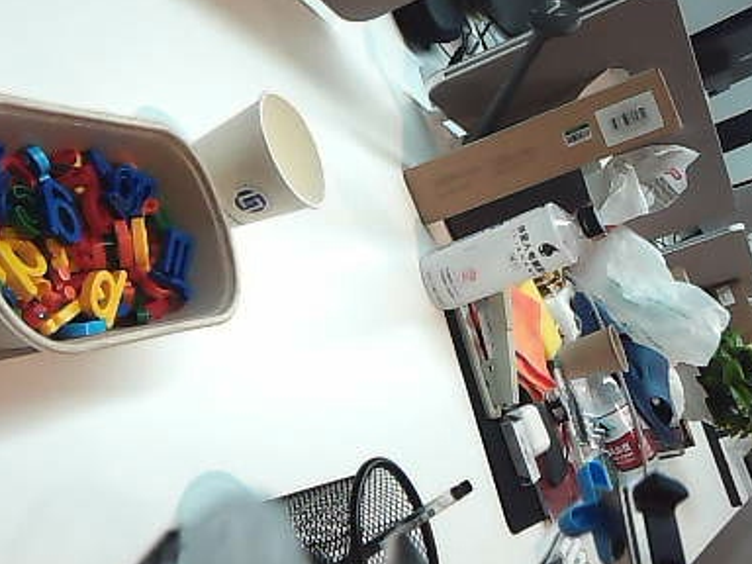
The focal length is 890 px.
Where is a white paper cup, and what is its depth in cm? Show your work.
Location: (263, 161)
Edge pixels: (238, 113), (287, 212)
Size in the image = √((287 - 238)² + (212 - 113)²) = 110 px
True size ≈ 6.3 cm
Distance = focal length × true size / size in the image = 890 × 6.3 / 110 = 51.0 cm
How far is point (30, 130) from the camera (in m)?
0.398
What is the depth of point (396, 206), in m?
0.947
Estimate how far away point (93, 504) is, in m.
0.400
